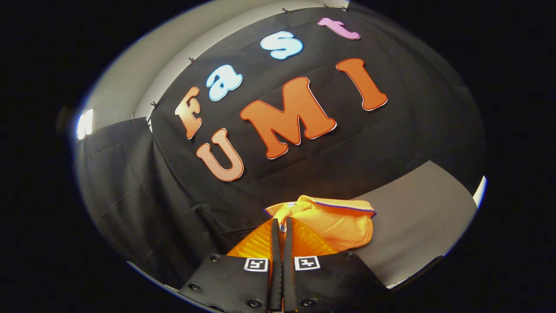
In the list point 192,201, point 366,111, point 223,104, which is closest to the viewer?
point 366,111

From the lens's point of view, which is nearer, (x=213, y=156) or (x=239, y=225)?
(x=213, y=156)

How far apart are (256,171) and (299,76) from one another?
60.4cm

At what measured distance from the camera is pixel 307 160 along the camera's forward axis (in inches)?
26.50

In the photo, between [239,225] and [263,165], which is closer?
[263,165]

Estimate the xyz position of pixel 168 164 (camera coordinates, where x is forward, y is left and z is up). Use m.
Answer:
(0.895, 0.970, -0.050)

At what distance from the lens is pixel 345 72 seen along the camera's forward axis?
499 millimetres

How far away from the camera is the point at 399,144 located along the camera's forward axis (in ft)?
1.83

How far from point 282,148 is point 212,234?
871 millimetres

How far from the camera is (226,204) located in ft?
2.92

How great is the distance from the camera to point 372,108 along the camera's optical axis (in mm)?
535

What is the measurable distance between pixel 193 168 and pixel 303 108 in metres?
0.84

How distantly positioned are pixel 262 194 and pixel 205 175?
418 mm

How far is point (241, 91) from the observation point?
62.4 centimetres

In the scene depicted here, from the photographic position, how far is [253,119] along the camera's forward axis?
0.65m

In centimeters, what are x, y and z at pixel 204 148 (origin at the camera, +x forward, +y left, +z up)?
(77.0, 48.1, 7.2)

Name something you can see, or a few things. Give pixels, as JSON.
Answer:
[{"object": "grey table", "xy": [417, 208]}, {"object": "orange shirt", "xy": [334, 224]}]

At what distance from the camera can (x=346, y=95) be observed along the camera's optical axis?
54.1cm
